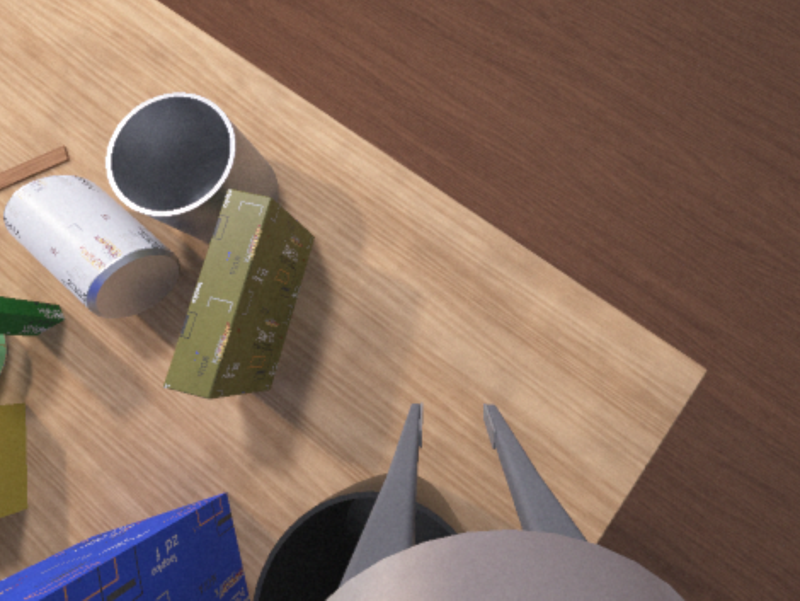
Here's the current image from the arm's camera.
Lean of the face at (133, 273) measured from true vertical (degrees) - 0°
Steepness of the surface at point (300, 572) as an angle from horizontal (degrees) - 81°
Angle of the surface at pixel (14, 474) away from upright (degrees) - 0°
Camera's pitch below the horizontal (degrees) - 79°
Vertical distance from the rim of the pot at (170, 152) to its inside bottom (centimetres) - 7 centimetres
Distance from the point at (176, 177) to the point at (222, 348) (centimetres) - 21 centimetres
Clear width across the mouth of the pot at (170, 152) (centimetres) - 9 centimetres
